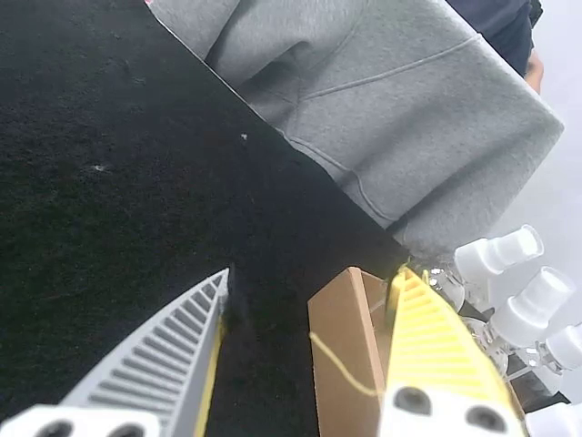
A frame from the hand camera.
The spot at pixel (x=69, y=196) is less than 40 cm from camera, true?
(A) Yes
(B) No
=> A
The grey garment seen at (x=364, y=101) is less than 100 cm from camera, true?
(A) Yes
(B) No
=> A
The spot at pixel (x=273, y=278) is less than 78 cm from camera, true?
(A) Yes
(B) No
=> A
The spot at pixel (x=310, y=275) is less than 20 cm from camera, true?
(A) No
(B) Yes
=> A
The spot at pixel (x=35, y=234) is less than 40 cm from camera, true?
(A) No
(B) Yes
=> B
